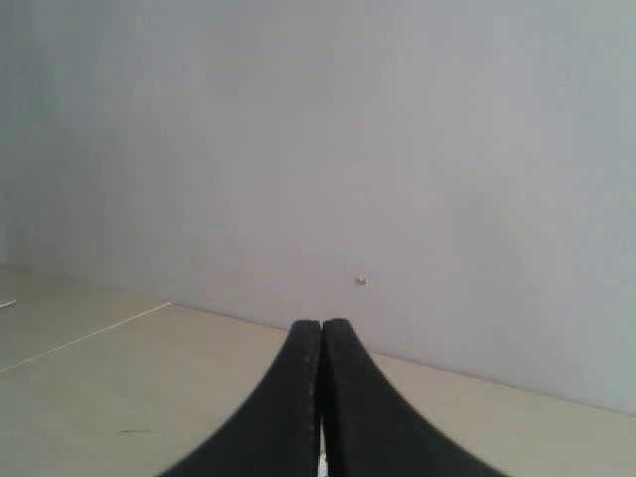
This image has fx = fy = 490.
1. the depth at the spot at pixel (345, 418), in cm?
7.7 centimeters
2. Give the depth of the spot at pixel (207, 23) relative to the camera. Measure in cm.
81.9 centimeters
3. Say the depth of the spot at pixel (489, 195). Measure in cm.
64.5 centimeters
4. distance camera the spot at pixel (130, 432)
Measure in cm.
63.7 centimeters
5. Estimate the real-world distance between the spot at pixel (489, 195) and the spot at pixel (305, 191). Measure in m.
0.292 meters
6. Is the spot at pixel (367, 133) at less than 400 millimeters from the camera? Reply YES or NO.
NO
